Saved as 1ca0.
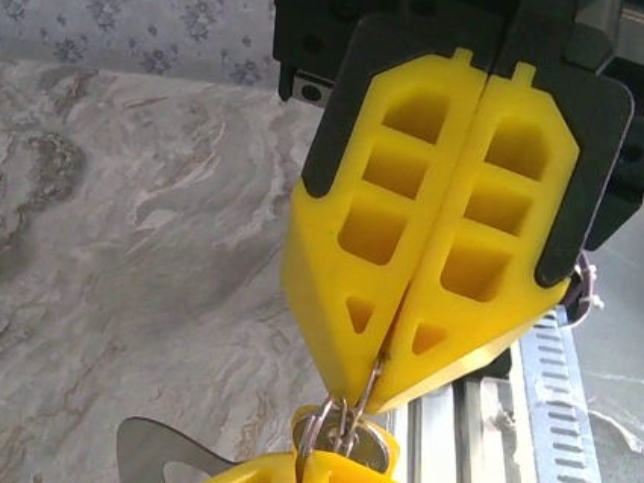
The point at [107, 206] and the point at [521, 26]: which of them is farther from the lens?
the point at [107, 206]
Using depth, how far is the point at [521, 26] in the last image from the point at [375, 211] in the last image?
4.5 cm
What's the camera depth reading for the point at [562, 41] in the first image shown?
11.5 cm
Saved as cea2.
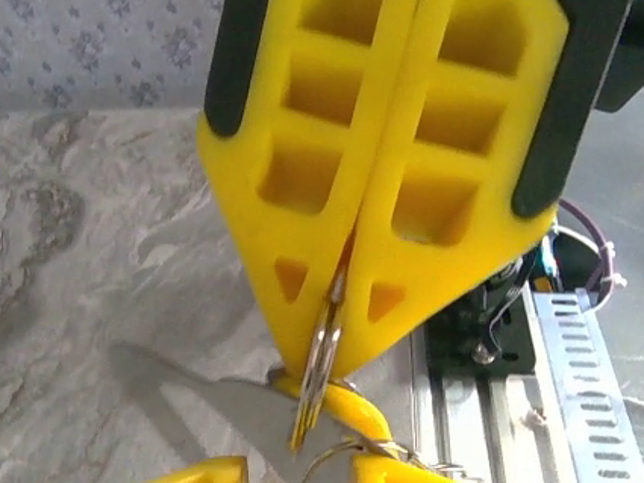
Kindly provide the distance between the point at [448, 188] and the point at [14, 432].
38.5 cm
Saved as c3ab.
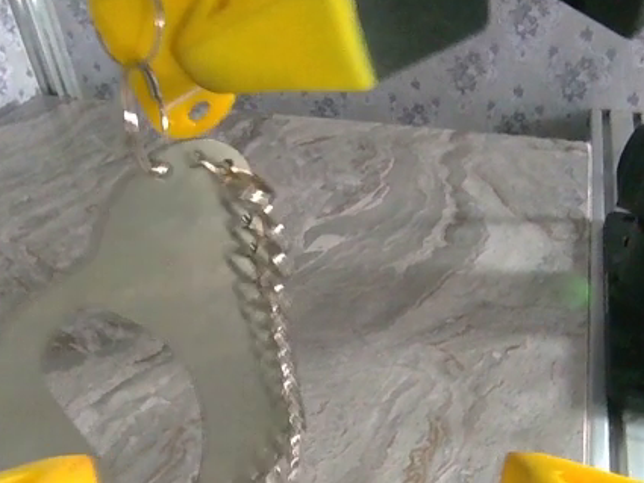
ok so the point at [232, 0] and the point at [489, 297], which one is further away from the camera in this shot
the point at [489, 297]
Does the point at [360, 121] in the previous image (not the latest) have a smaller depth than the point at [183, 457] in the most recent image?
yes
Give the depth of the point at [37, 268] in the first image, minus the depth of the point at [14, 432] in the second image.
6.9 cm
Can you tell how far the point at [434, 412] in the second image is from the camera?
37.8 cm
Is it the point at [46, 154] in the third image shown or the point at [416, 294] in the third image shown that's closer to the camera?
the point at [416, 294] in the third image shown
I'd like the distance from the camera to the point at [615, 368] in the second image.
39.6 cm
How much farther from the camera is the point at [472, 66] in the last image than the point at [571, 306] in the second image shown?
24.7 cm
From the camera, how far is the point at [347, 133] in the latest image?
65.5 cm
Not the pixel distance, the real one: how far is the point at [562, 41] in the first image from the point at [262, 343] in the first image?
32.8 cm
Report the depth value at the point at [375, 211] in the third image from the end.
10.8 cm
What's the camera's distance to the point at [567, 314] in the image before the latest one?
43.2 cm
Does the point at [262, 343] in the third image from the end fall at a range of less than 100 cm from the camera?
yes
